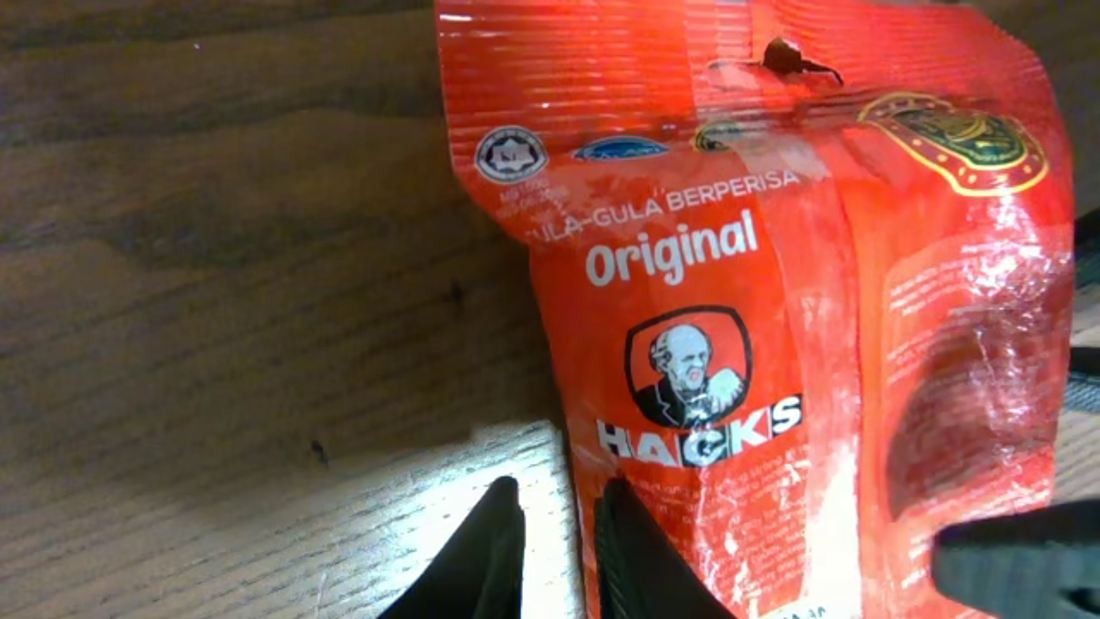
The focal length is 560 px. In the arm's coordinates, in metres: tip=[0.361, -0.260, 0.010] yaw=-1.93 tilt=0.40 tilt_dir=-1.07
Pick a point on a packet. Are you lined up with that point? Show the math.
Packet: at (769, 171)
Going straight down, the gripper lands at: (525, 462)
Offset right in the picture ≈ 0.025 m
Offset up in the picture ≈ 0.055 m
Picture right, in the arm's axes = (cos(yaw), sin(yaw)) = (cos(-1.93), sin(-1.93)) = (-0.352, -0.936)
Picture up, in the arm's axes = (-sin(yaw), cos(yaw)) = (0.936, -0.352)
Move = offset right × picture right + offset up × picture up = 0.025 × (-0.352, -0.936) + 0.055 × (0.936, -0.352) = (0.043, -0.043) m
New position = tip + move = (0.361, -0.260) + (0.043, -0.043) = (0.404, -0.303) m
Length of the move = √(0.043² + (-0.043)²) = 0.061 m
Lined up (within 0.02 m)? 0.061 ≥ 0.02, so no
